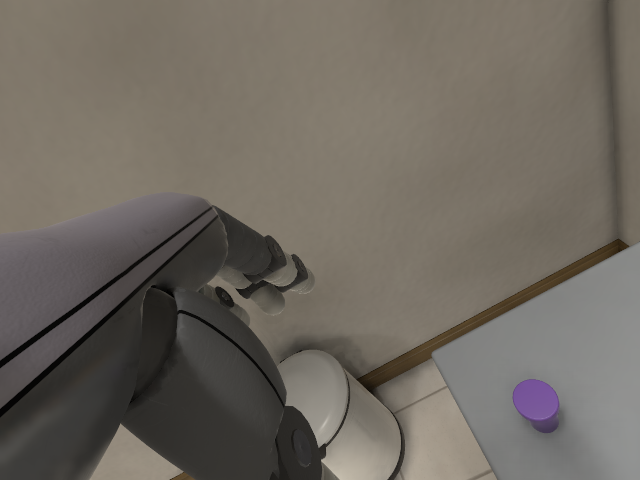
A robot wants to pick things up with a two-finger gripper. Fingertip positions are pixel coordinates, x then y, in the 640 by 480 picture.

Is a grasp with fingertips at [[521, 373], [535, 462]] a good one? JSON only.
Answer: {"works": true}

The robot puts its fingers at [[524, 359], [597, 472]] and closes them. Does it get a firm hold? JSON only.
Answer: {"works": true}

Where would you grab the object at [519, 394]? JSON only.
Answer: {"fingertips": [[504, 423], [582, 407]]}

